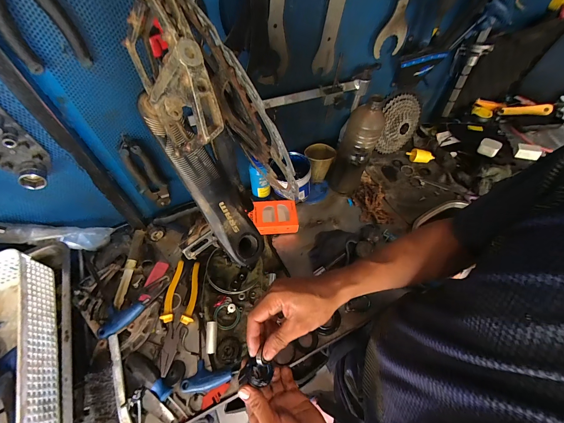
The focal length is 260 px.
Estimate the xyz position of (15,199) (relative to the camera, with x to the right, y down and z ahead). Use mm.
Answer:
(-476, -21, 456)

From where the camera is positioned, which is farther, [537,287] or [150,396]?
[150,396]

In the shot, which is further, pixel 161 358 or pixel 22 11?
pixel 161 358

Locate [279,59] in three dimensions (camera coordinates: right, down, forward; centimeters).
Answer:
(-0.4, -28.0, 47.0)

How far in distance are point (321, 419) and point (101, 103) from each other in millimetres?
563

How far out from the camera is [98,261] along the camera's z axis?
580mm

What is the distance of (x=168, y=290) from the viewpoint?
0.519m

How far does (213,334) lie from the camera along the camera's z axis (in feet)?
1.598

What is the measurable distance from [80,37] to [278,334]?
0.457m

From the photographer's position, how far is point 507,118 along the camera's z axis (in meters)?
0.779

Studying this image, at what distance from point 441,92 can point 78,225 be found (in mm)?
974

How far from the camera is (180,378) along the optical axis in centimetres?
45.3

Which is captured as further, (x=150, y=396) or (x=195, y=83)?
(x=150, y=396)

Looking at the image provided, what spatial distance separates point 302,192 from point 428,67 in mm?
410

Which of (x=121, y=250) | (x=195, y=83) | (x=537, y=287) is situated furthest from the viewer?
(x=121, y=250)

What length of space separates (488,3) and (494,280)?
584mm

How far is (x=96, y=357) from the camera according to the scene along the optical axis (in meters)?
0.459

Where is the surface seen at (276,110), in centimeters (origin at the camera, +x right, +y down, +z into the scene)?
(-1.3, -21.1, 53.2)

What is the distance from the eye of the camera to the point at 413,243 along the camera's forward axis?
0.393 m

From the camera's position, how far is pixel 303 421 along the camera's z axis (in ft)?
1.101

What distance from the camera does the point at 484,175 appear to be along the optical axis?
66.7cm

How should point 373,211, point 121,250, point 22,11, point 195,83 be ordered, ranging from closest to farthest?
point 195,83 < point 22,11 < point 121,250 < point 373,211

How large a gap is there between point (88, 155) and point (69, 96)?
0.109 m
